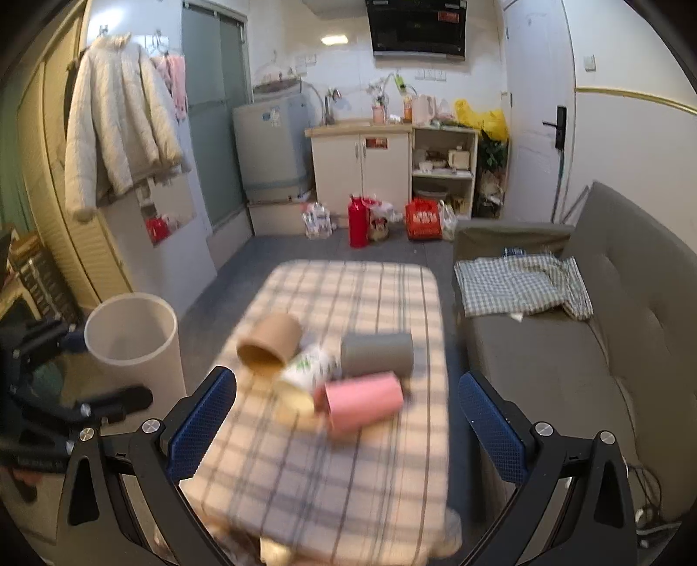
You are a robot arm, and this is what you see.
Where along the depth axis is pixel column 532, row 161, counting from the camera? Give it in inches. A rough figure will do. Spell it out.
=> Fifty-one inches.
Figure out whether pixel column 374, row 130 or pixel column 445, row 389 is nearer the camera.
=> Pixel column 445, row 389.
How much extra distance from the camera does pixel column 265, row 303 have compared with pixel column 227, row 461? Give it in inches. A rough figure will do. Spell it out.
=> Eleven inches.
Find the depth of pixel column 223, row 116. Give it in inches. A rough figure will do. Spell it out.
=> Fifty-nine inches.
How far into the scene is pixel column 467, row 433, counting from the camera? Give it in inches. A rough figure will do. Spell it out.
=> Twenty-eight inches.
